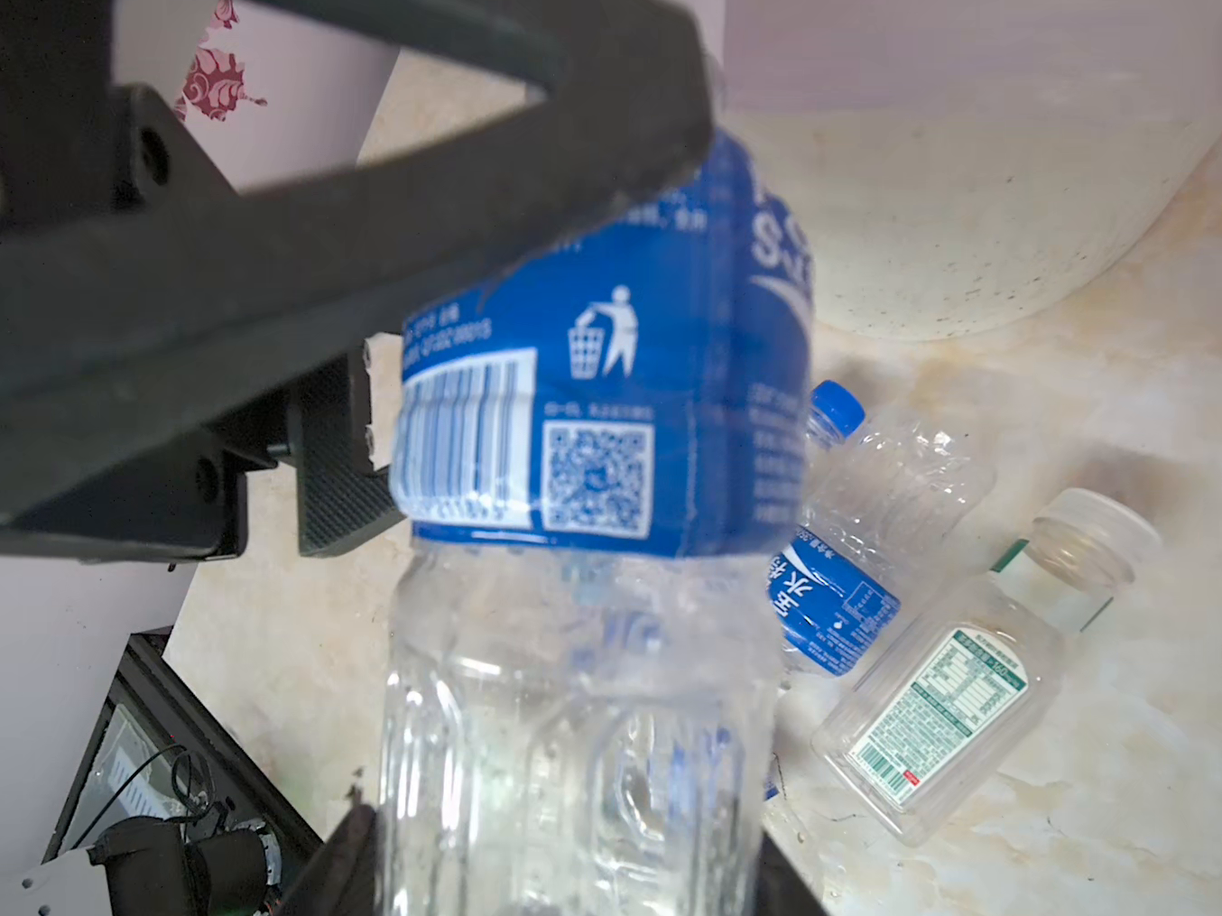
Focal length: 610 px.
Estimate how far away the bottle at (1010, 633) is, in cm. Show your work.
Physical size ≈ 15.8 cm
Opposite edges: (860, 793), (1129, 509)
Apparent size = √((1129 − 860)² + (793 − 509)²) = 391 px
Distance from the camera = focal length × physical size ÷ apparent size = 610 × 15.8 ÷ 391 = 24.6 cm
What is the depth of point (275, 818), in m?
0.507
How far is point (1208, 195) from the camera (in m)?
0.293
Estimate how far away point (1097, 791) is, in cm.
27.2
